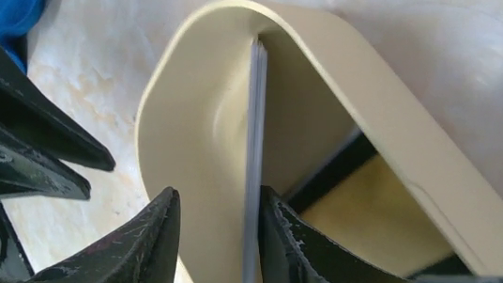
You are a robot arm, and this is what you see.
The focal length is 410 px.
Should the hand be moved left or right to match up with the oval tan tray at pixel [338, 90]?
right
Need depth of the oval tan tray from the camera.
96 mm
